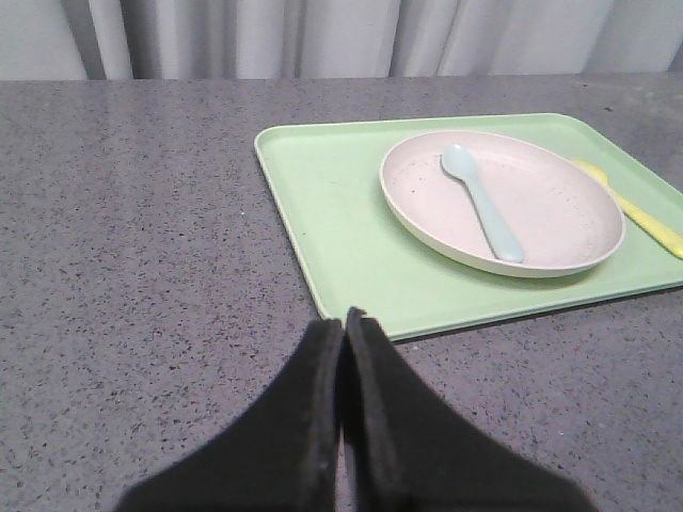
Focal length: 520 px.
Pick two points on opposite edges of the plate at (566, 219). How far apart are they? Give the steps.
Physical size ~ 19.2 cm
Opposite edges: (381, 168), (621, 240)
Size in pixels = sqrt((621 - 381)**2 + (240 - 168)**2) = 251 px
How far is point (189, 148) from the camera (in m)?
0.479
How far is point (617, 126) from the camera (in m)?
0.634
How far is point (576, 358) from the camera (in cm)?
33.9
